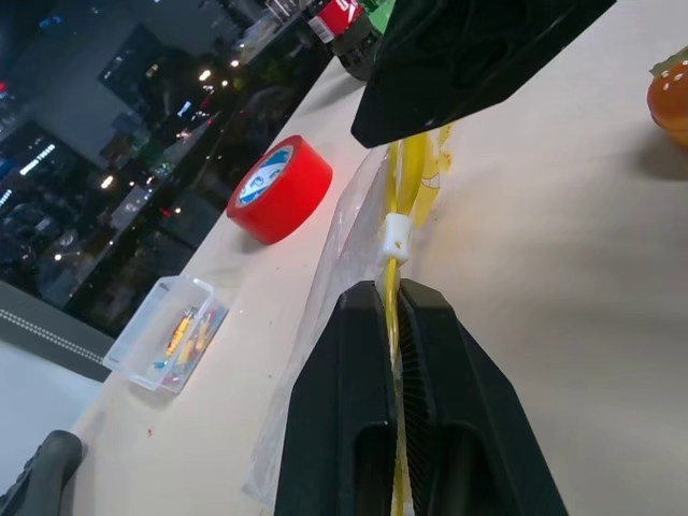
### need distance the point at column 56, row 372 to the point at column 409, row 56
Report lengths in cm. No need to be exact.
74 cm

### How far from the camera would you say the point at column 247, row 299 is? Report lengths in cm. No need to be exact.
37 cm

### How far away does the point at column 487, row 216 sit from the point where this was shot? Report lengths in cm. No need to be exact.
22 cm

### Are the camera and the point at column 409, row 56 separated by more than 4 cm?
Yep

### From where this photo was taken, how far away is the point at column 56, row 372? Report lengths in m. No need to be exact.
0.63 m

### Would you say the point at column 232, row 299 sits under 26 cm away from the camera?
Nope

